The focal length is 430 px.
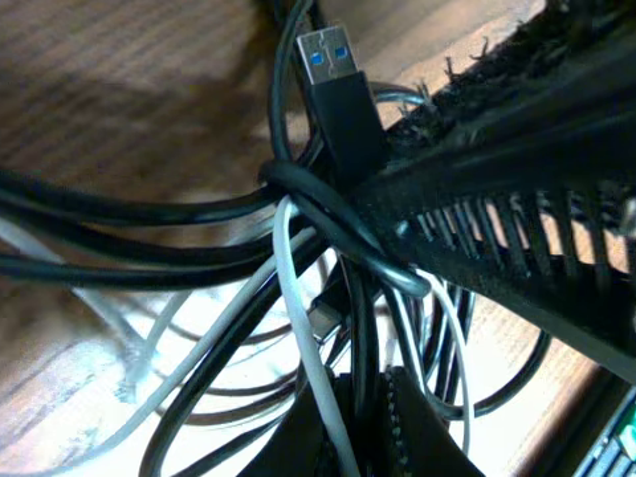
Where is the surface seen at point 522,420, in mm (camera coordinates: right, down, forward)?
(109, 97, 218)

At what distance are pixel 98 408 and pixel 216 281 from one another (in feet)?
0.176

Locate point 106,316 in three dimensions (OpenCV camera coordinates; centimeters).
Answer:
(-5.9, 2.2, 12.7)

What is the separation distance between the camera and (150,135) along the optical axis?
12.4 cm

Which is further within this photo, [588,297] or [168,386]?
[168,386]

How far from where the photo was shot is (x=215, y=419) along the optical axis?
0.468 ft

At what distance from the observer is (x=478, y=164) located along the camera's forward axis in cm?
6.2

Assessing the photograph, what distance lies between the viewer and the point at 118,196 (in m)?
0.124

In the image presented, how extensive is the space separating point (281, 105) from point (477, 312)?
0.129 meters

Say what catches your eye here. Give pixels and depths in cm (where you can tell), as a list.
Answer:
- white cable (293,305)
- plug (333,80): 10.6 cm

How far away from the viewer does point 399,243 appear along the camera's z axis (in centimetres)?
9.7

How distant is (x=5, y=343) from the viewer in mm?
119

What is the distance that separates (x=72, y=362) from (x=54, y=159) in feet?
0.181

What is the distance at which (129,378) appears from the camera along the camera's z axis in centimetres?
13.3

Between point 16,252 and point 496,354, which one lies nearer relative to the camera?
point 16,252

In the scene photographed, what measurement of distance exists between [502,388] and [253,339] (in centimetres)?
12.1

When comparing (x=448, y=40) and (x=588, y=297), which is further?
(x=448, y=40)

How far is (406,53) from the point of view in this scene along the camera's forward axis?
154 mm
